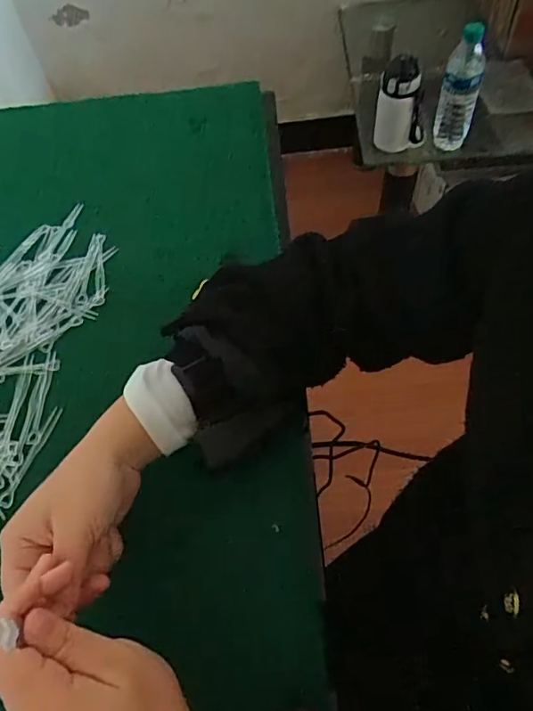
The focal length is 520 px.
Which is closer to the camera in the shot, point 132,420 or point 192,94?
point 132,420

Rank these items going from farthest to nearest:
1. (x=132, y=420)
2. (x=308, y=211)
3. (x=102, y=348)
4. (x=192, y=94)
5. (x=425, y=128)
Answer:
(x=308, y=211) > (x=425, y=128) > (x=192, y=94) > (x=102, y=348) > (x=132, y=420)

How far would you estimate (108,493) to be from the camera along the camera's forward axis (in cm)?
32.9

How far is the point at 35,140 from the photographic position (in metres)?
0.712

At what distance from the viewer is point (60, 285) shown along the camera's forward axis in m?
0.504

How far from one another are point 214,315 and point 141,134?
47.0 centimetres

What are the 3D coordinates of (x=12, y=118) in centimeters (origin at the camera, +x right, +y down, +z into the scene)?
(-33.0, -30.9, 67.8)

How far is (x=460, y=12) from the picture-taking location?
1232 mm

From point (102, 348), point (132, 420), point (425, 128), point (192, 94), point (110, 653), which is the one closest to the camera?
point (110, 653)

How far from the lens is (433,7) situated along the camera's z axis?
1189 mm

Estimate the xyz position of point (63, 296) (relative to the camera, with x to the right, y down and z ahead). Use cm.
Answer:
(-19.3, -5.7, 49.7)

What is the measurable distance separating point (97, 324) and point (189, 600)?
0.272m

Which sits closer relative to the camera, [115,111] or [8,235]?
[115,111]

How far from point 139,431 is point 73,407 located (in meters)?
0.113

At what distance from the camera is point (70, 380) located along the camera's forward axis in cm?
45.3

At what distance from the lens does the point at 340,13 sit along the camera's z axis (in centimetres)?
130.8

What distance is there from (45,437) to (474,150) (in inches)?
37.20

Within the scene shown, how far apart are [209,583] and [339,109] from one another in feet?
4.793

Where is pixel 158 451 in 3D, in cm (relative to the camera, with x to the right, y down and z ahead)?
(-7.6, 6.8, 36.7)

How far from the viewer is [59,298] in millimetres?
495

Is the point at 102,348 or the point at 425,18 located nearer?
the point at 102,348

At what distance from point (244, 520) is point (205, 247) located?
572mm

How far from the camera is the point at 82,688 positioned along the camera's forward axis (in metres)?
0.254
